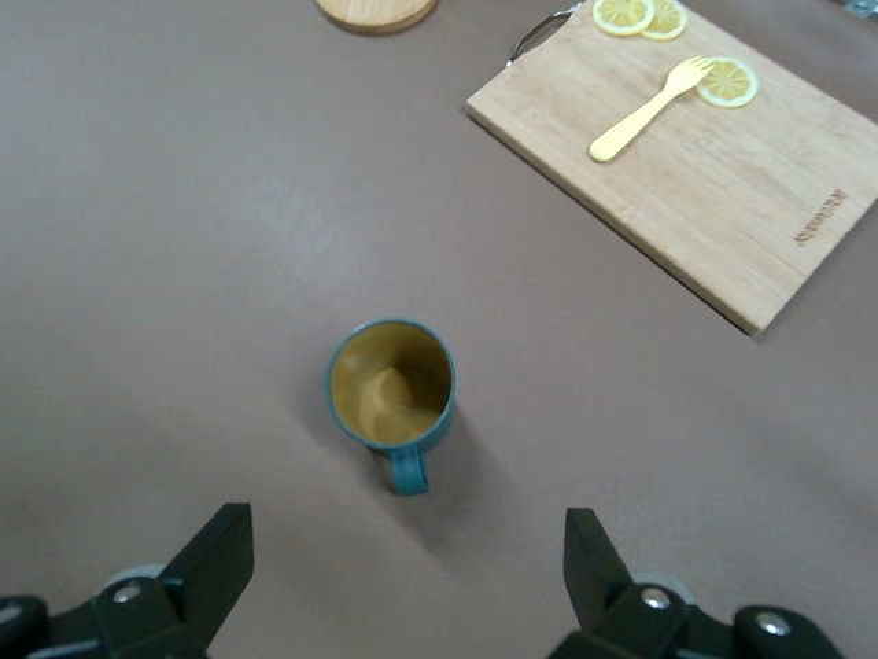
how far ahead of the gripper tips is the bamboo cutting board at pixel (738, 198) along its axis About 30.8 cm along the axis.
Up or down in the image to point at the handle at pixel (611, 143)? Up, in the camera frame.
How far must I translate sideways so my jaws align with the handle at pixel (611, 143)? 15.9 cm right, roughly.
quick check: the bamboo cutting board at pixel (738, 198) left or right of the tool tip The bamboo cutting board at pixel (738, 198)? right.
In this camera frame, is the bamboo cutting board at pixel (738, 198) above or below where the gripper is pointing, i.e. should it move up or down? Needs to go up.
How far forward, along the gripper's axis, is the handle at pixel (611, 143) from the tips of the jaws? 32.6 cm ahead.
